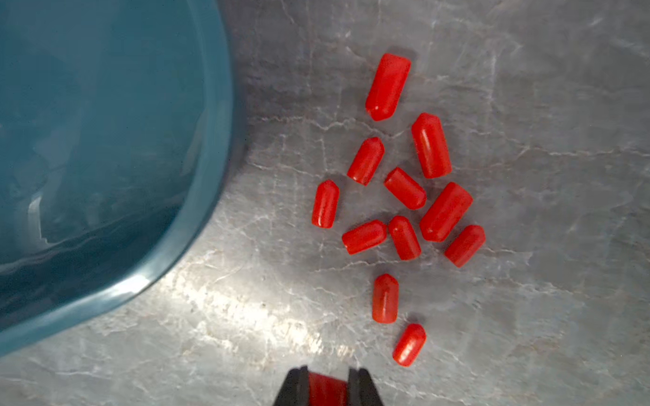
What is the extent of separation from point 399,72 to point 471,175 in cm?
5.2

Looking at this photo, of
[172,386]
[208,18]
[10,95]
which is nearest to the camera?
[208,18]

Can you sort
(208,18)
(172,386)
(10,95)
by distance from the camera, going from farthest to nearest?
(172,386) > (10,95) > (208,18)

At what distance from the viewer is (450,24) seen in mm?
129

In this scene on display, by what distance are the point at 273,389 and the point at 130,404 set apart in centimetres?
6.8

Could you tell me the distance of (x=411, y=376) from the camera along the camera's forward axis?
15.0cm

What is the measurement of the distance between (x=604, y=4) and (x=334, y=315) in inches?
6.46

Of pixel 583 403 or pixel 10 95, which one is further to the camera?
pixel 583 403

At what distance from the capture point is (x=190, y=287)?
14.0 cm

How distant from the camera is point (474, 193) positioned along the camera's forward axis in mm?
138

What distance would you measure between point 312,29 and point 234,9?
31 mm

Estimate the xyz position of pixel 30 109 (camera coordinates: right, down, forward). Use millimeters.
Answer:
(-117, -34, 126)

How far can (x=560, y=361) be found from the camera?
0.151 meters

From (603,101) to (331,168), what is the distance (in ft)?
0.384

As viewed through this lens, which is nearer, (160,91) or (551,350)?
(160,91)

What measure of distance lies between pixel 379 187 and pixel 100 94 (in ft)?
0.385

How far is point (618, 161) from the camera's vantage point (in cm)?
13.8

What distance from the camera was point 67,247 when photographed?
5.25 inches

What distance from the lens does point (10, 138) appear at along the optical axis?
0.127 meters

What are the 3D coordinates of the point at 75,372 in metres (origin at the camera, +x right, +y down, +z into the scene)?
(-0.116, 0.074, 0.145)

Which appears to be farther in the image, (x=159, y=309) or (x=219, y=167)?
(x=159, y=309)

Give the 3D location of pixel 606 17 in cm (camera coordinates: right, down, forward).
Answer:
(11.4, -7.0, 13.0)

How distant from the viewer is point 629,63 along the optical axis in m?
0.133
